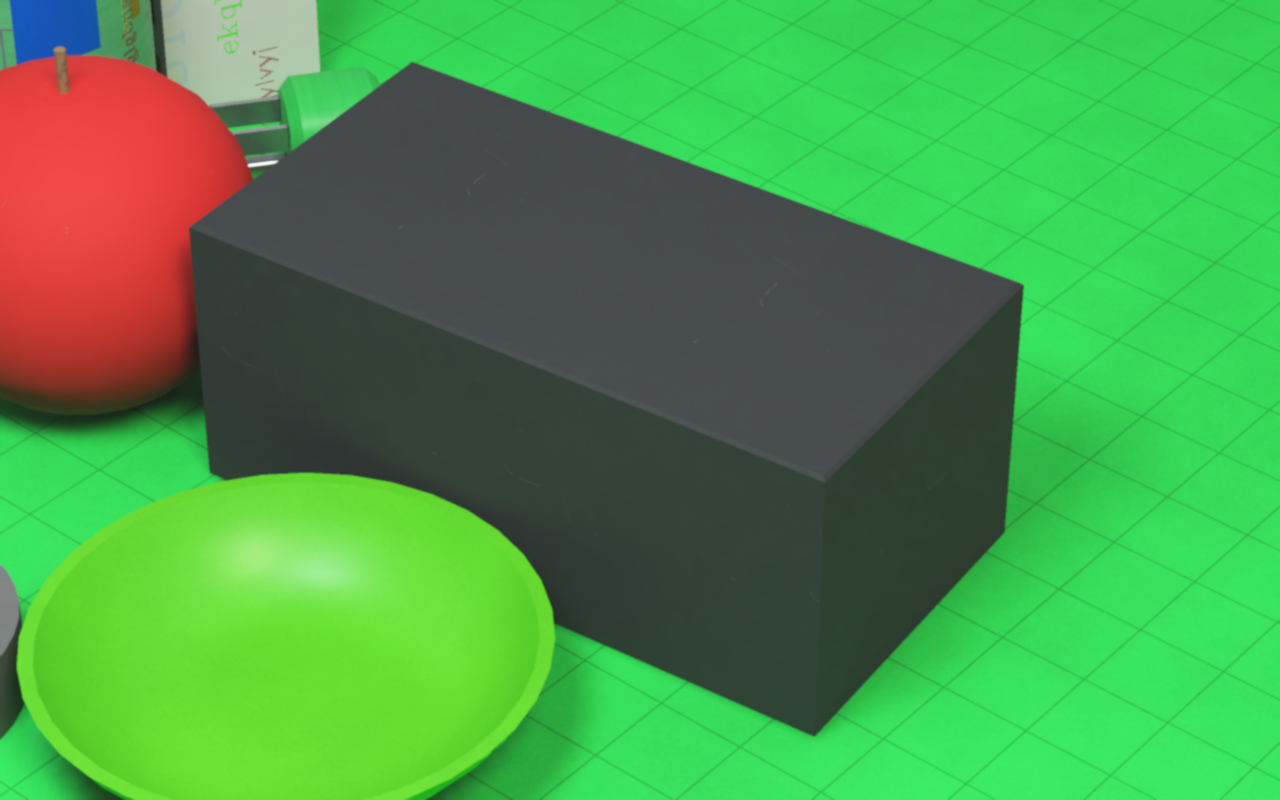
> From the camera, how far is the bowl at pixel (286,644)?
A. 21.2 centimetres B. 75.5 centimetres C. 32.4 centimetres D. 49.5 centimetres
B. 75.5 centimetres
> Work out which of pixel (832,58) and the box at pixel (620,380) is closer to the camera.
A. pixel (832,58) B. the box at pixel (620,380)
B. the box at pixel (620,380)
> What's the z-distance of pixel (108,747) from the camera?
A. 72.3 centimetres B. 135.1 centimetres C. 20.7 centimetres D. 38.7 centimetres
A. 72.3 centimetres
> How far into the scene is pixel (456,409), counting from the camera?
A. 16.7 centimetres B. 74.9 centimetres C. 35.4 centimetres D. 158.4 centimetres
B. 74.9 centimetres
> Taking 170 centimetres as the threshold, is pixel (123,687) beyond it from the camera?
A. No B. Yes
A. No
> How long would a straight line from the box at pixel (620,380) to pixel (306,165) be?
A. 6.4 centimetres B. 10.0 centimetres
B. 10.0 centimetres
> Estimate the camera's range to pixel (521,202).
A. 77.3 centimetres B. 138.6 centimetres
A. 77.3 centimetres
